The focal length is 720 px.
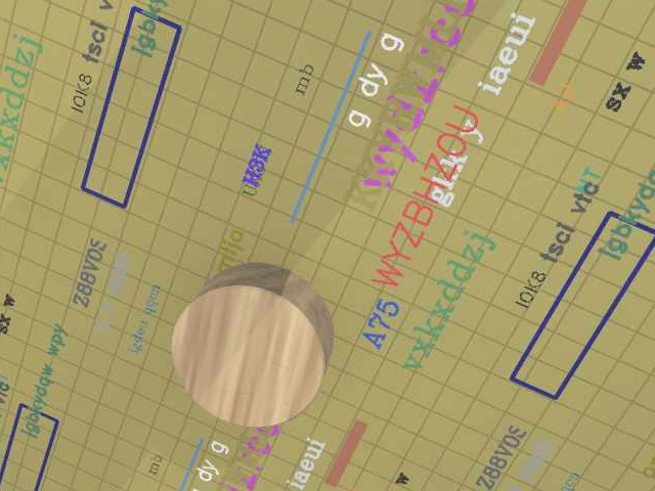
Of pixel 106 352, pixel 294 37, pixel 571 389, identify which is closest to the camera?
pixel 294 37

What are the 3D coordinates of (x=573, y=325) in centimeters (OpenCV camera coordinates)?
(7.5, 2.4, 22.2)

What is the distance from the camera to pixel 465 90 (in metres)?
0.205

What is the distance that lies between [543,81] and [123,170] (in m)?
0.129

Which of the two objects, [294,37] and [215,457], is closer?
[294,37]

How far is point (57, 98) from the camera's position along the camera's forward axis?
223 mm

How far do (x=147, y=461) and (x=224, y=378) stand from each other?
0.066 m

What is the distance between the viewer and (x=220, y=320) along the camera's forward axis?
0.708 feet

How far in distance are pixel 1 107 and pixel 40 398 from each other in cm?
10.6

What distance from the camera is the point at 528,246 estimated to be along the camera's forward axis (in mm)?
216

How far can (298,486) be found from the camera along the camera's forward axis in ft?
0.841

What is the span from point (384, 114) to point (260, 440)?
122mm

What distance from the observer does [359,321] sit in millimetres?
232

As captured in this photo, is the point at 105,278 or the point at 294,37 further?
the point at 105,278

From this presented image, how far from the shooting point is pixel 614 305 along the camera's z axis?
21.8 cm

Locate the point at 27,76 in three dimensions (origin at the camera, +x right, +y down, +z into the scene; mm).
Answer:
(-94, -53, 222)

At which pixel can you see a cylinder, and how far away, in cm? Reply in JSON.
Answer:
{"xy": [254, 345], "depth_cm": 21.7}

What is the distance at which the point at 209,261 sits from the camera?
0.233m
